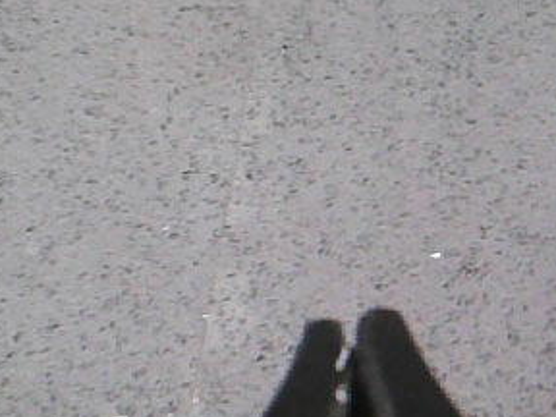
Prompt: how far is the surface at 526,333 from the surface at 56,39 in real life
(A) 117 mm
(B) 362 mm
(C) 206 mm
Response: C

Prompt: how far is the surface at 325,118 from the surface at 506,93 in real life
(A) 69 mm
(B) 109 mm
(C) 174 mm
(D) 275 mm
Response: A

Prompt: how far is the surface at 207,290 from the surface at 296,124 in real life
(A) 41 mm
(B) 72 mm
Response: B

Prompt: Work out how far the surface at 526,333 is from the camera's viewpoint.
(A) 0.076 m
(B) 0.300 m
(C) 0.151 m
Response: B

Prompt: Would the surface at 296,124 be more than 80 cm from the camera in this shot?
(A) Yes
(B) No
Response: B

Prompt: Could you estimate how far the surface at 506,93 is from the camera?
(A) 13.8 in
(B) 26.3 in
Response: A

